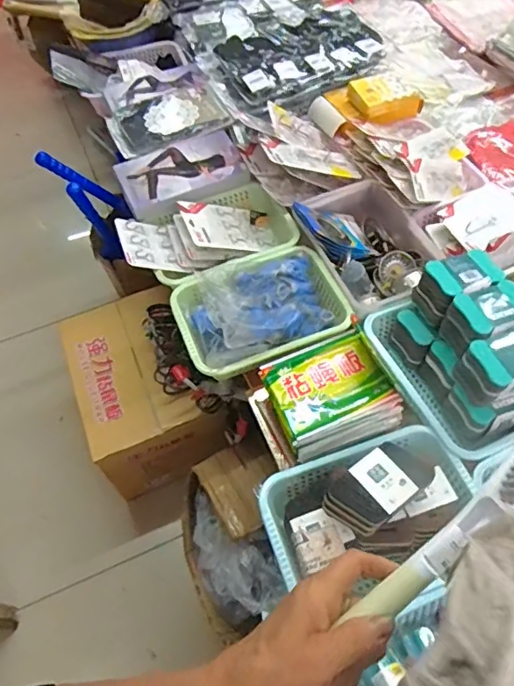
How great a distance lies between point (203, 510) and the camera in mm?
1042

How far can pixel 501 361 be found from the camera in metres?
0.793

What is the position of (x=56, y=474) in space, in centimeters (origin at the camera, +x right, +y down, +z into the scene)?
(-58.0, 38.0, 152.9)

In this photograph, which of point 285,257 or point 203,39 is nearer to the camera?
point 285,257

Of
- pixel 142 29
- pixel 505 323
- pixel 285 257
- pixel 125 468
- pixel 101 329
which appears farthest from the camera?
pixel 142 29

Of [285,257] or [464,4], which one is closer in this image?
[285,257]

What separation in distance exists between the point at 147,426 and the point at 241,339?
1.421ft

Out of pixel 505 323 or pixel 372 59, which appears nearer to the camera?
pixel 505 323

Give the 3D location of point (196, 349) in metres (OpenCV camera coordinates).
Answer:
(-0.109, 0.012, 0.961)

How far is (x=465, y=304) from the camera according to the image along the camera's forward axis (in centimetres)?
85.5

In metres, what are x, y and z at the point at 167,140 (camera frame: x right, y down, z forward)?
(-0.212, -0.481, 1.255)

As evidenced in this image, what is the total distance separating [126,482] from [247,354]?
53.5 cm

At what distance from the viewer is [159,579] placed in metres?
1.299

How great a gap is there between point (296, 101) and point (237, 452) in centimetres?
86.2

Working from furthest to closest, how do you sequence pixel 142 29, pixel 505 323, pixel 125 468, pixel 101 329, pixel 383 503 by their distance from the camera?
pixel 142 29 > pixel 101 329 > pixel 125 468 > pixel 505 323 > pixel 383 503

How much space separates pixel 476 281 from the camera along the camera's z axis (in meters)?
0.889

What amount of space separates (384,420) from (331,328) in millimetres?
201

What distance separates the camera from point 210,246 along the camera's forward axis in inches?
42.73

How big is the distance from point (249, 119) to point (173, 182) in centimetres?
27.3

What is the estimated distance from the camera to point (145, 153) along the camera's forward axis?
48.32 inches

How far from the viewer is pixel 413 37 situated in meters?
1.681

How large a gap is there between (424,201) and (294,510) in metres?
0.686

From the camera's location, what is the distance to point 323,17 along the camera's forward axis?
1.480 meters
